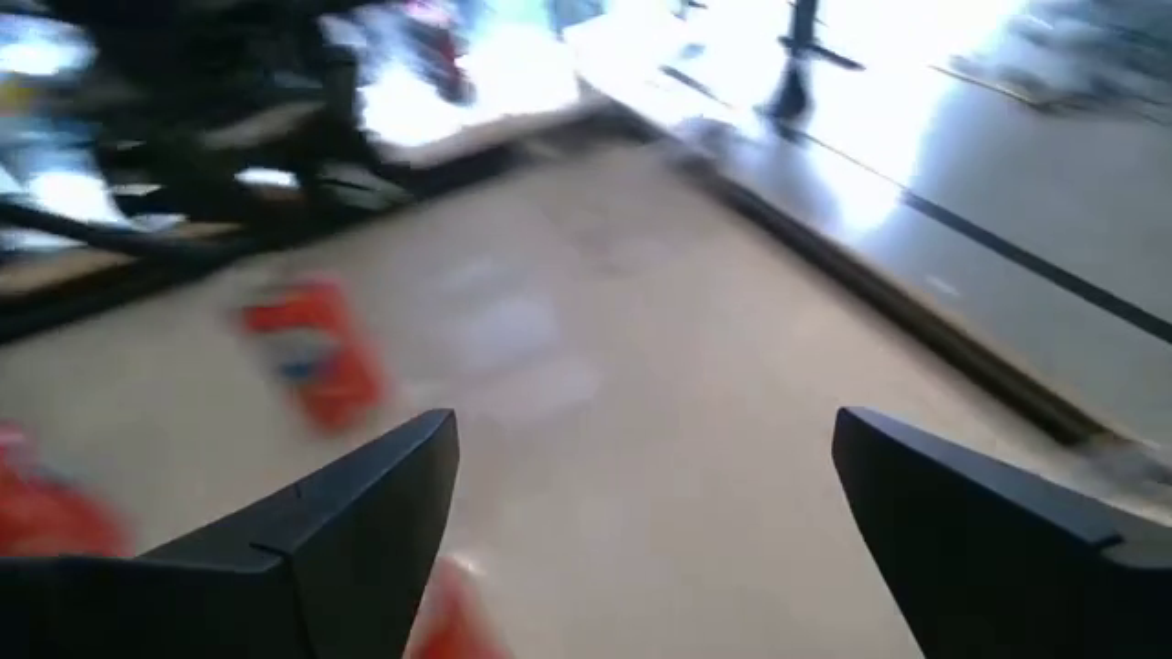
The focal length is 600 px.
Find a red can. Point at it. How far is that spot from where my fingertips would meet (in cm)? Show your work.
Where the fingertips would meet: at (655, 430), depth ≈ 10.9 cm
Red can: at (303, 326), depth ≈ 36.3 cm
Forward = object depth - fingertip depth = 36.3 - 10.9 = 25.4 cm
Right of the fingertips ≈ -19.1 cm
Down from the fingertips ≈ -2.0 cm
Straight-line distance = sqrt(forward^2 + right^2 + down^2) = sqrt(25.4^2 + (-19.1)^2 + (-2.0)^2) = 31.8 cm
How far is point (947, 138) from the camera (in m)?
2.35
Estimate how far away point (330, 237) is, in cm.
64.0
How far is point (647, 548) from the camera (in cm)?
33.9
